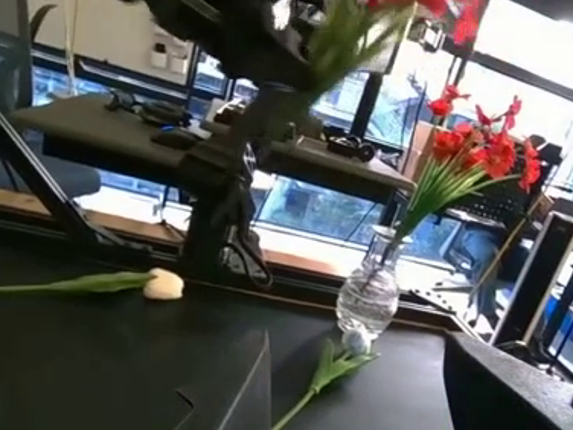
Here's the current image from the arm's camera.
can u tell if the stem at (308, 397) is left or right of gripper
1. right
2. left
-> 2. left
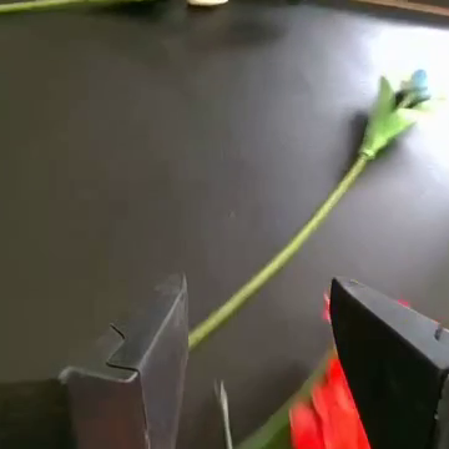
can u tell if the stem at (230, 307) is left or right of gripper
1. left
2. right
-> 1. left
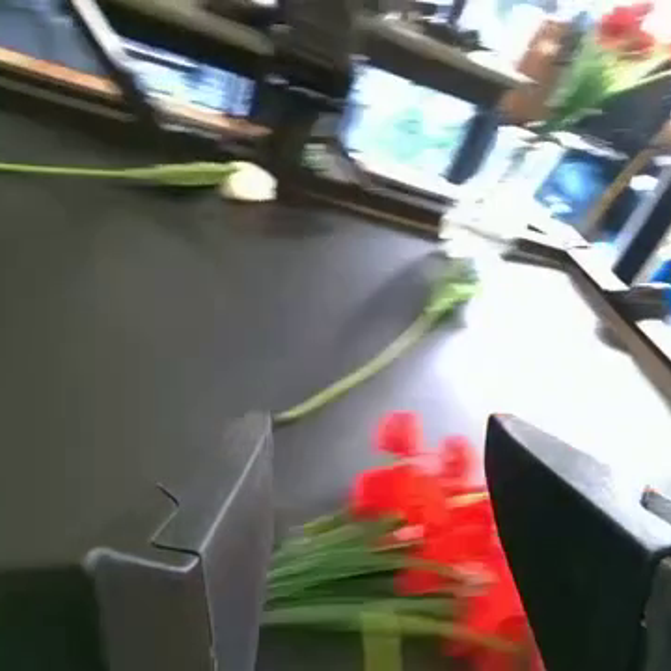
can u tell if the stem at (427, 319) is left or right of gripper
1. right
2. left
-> 1. right
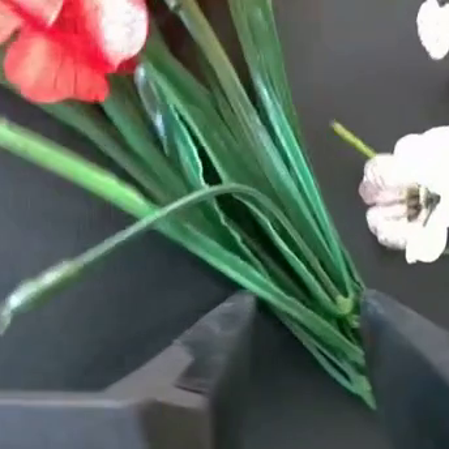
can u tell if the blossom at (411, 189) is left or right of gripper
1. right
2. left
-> 1. right
